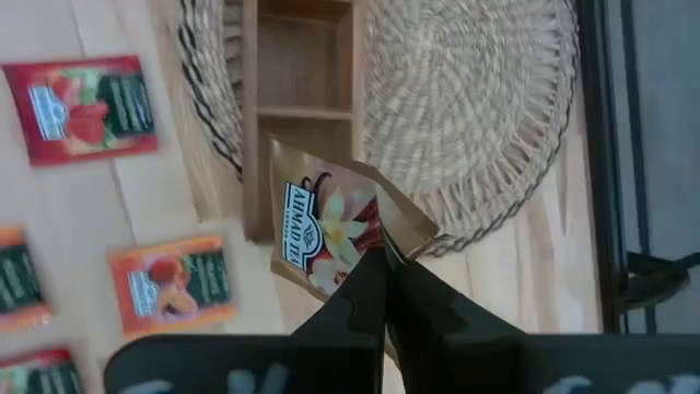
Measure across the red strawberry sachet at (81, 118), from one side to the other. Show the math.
True size ≈ 6.4 cm
Opposite edges: (74, 61), (86, 159)
Size in pixels = sqrt((86 - 74)^2 + (159 - 61)^2) = 99 px
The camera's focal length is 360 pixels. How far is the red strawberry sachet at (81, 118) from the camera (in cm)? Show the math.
Distance = focal length * true size / size in pixels = 360 * 6.4 / 99 = 23.3 cm
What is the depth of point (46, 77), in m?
0.225
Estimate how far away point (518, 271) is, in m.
0.369
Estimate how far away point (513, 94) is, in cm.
34.3
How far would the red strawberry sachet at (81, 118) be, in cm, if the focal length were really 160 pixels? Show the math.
Distance = focal length * true size / size in pixels = 160 * 6.4 / 99 = 10.3 cm
